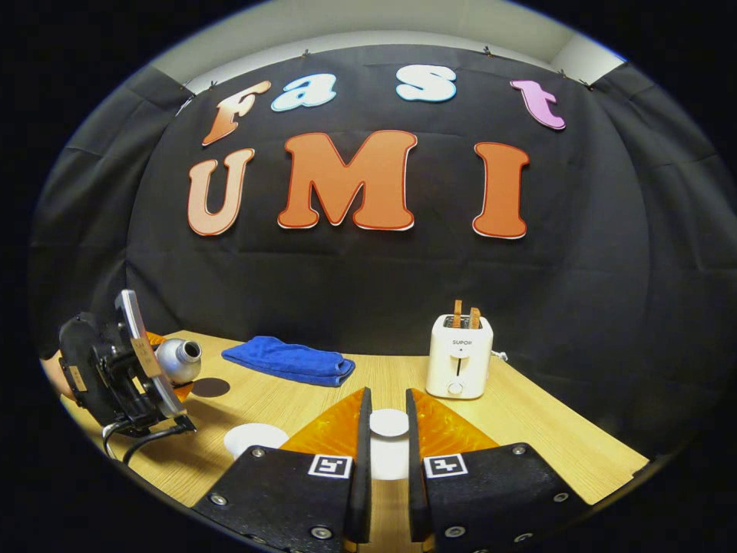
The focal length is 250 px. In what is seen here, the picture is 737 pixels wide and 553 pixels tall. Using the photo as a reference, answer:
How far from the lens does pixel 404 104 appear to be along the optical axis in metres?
0.56

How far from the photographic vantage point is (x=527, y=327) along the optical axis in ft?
1.94

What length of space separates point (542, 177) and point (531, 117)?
0.816 ft

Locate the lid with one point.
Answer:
(388,422)

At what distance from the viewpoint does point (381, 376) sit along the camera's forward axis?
56.4cm

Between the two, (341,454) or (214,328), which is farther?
(214,328)

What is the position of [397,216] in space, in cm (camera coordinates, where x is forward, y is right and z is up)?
(60.9, 7.2, 17.5)

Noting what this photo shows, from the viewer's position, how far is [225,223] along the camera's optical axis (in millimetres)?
681

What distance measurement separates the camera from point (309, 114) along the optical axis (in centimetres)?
60.6

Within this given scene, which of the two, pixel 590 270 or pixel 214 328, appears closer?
pixel 590 270

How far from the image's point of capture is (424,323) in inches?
25.97

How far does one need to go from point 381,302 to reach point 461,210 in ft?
1.15

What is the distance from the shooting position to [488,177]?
1.765 feet

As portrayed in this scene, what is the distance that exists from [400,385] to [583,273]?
2.027ft

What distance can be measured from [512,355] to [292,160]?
36.74 inches

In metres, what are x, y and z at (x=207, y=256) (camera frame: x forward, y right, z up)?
(0.706, -0.549, 0.079)

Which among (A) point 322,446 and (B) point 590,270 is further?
(B) point 590,270

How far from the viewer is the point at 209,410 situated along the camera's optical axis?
33.4 centimetres
